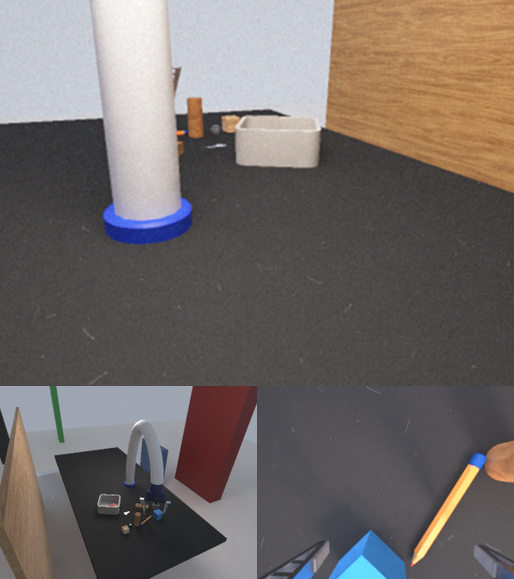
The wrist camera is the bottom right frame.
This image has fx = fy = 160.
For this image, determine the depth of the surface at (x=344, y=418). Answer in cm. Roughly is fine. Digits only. 14
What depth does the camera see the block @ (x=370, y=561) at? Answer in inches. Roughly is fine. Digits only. 4
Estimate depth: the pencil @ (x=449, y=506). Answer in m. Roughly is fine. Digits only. 0.13
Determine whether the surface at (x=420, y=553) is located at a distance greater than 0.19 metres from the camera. No
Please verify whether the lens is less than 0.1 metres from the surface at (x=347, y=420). No
